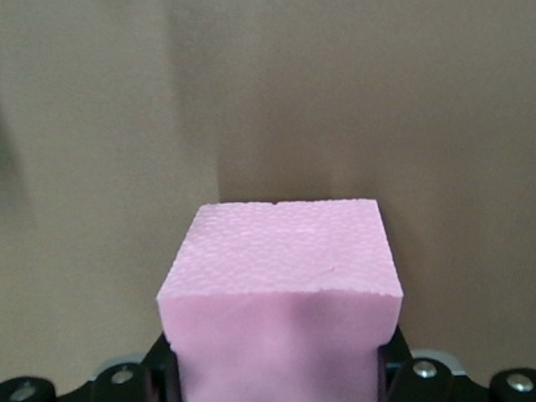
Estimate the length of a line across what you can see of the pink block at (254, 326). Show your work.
Actual span: about 5.7 cm
Endpoints: (162, 326), (395, 326)
Span in pixels = 395 - 162 = 233 px
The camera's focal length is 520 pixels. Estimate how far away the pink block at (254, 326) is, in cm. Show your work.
Depth = focal length * actual span / span in pixels = 520 * 5.7 / 233 = 12.7 cm
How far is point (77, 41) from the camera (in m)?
0.181
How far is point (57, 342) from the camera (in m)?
0.207
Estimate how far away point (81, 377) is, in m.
0.211
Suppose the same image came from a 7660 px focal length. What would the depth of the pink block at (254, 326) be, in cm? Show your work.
Depth = focal length * actual span / span in pixels = 7660 * 5.7 / 233 = 187.4 cm
